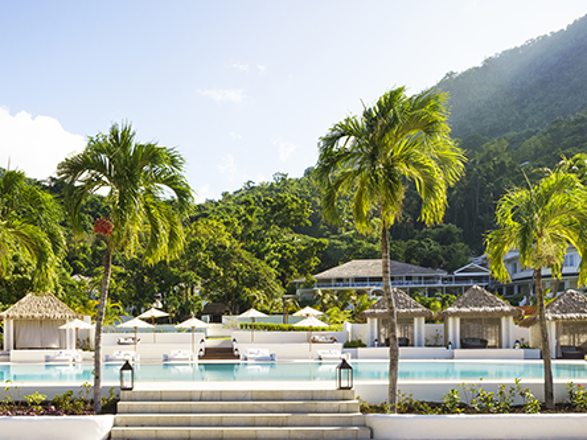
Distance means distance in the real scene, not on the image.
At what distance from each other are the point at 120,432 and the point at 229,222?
43635 mm

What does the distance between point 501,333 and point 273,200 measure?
35.7 m

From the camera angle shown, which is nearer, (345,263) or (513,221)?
(513,221)

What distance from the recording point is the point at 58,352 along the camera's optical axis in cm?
2384

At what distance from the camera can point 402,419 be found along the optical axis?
9.85 m

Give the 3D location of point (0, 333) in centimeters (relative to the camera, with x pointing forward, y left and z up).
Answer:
(2967, 1478, -574)

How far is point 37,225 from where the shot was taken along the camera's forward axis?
413 inches

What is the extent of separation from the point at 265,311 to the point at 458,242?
26.7 m

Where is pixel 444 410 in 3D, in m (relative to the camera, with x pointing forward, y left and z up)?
(10.75, -2.59, -3.29)

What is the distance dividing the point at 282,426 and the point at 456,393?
3.31m

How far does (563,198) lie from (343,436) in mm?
5542

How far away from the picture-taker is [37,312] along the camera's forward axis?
25.7 m

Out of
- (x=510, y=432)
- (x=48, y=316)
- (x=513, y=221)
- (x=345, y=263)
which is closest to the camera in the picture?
(x=510, y=432)

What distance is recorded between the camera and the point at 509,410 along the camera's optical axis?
10812 millimetres

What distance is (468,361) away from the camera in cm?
2365

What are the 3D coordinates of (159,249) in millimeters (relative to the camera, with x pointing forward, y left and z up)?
(10694, 2399, -519)

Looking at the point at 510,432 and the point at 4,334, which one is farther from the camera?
the point at 4,334

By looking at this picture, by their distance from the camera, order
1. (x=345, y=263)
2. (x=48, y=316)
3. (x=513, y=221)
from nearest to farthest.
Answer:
(x=513, y=221) < (x=48, y=316) < (x=345, y=263)

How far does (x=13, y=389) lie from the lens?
11.0m

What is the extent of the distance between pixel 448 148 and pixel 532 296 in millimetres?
44831

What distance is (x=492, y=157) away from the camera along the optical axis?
72251 millimetres

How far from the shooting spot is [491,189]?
67.8m
